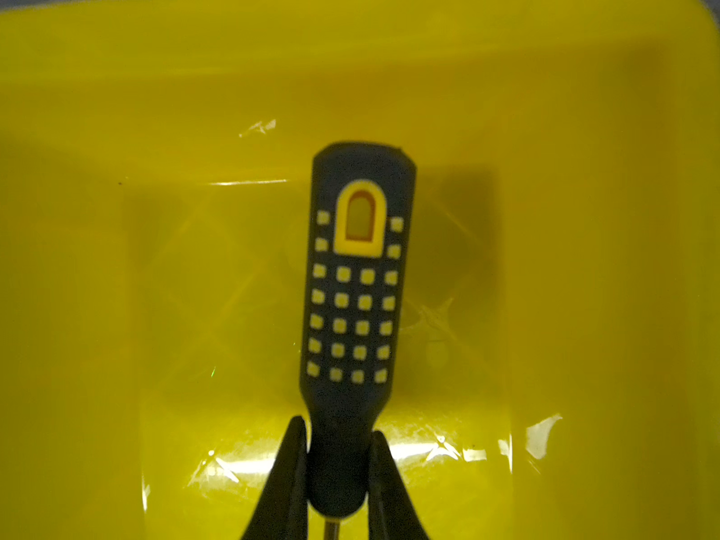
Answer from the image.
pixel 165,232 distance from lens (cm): 11.8
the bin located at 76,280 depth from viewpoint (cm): 9.8
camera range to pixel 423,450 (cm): 13.0
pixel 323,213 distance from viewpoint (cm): 6.9
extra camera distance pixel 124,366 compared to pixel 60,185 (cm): 2.8
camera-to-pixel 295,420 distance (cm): 8.4
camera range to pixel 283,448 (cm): 7.5
